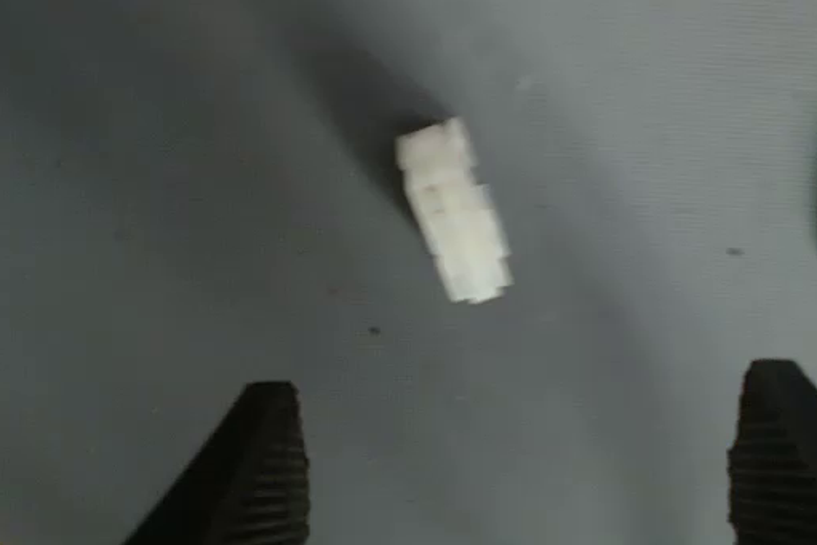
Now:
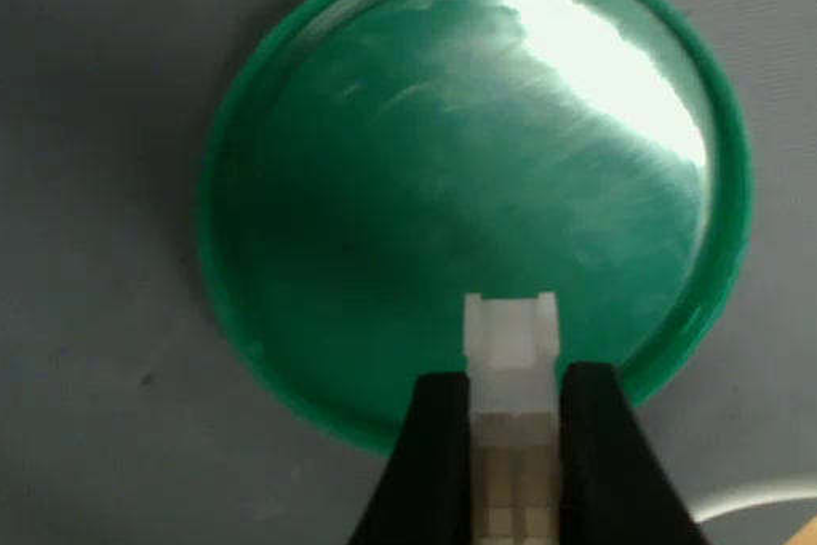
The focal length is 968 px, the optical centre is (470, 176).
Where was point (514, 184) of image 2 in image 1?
out of view
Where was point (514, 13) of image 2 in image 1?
out of view
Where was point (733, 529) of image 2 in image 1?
out of view
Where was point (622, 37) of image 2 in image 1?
out of view
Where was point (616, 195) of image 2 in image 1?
out of view
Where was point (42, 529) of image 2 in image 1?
[588, 356]
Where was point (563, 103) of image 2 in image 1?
out of view
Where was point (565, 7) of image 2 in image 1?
out of view
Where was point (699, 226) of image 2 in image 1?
out of view
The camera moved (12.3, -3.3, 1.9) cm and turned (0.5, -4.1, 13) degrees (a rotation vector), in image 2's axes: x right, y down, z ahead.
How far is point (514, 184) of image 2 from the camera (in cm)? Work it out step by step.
Match in image 1: out of view, so can't triangulate
Depth ≈ 16.2 cm
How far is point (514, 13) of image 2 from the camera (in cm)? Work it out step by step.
Match in image 1: out of view, so can't triangulate
Depth ≈ 15.3 cm
